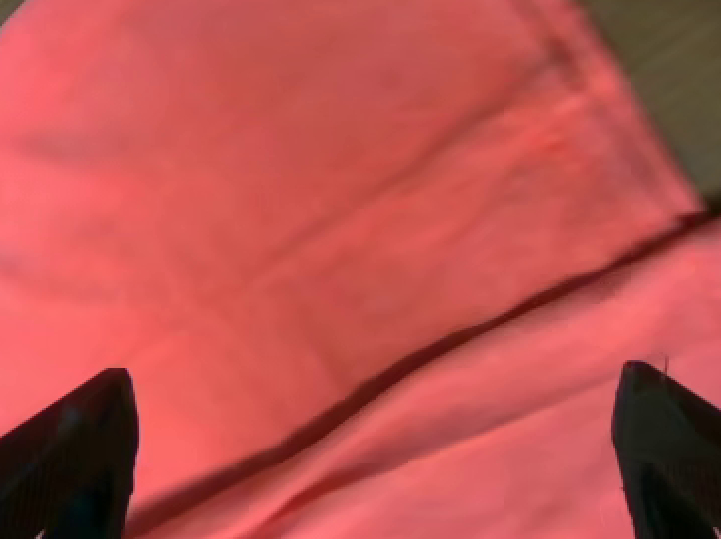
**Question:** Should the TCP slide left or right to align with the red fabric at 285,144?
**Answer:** left

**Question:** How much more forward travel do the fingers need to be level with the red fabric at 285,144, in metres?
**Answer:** 0.150

